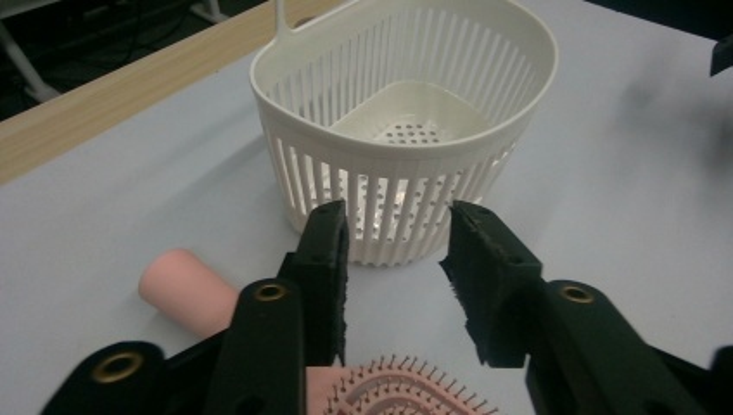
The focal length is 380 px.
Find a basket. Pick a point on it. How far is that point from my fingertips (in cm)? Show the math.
Where the fingertips would meet: at (398, 232), depth ~ 11.4 cm
Basket: at (400, 85), depth ~ 27.4 cm
Ahead = object depth - fingertip depth = 27.4 - 11.4 = 16.0 cm
Right of the fingertips ~ 1.5 cm
Down from the fingertips ~ -9.7 cm
Distance = sqrt(ahead**2 + right**2 + down**2) = sqrt(16.0**2 + 1.5**2 + (-9.7)**2) = 18.8 cm
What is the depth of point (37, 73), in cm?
132.4
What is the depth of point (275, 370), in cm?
5.1
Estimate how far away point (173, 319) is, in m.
0.181
